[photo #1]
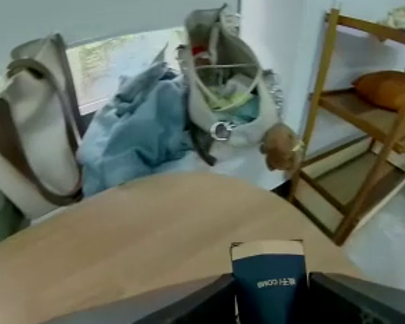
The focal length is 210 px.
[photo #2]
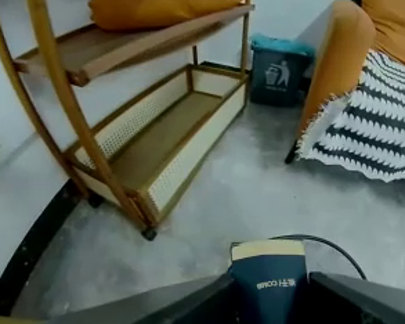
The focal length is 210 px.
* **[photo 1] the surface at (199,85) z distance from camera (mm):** 356
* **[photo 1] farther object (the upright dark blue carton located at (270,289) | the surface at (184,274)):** surface at (184,274)
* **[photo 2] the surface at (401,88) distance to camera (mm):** 387
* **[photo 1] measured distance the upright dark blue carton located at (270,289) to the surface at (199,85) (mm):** 337
